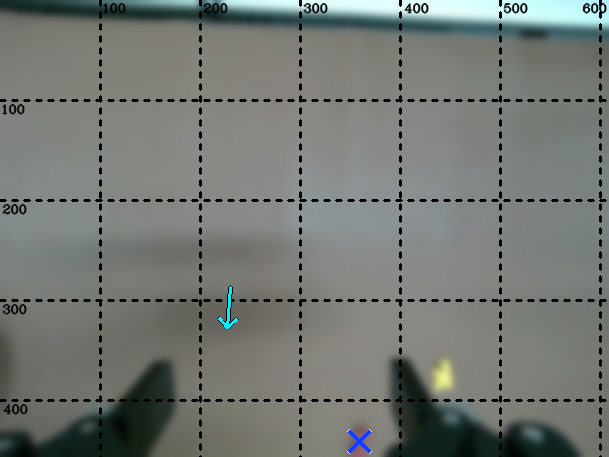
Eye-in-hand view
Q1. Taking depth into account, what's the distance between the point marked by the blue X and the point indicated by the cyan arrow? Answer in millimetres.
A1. Approx. 201mm

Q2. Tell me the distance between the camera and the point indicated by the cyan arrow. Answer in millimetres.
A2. Approx. 416mm

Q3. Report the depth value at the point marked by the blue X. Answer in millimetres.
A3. Approx. 419mm

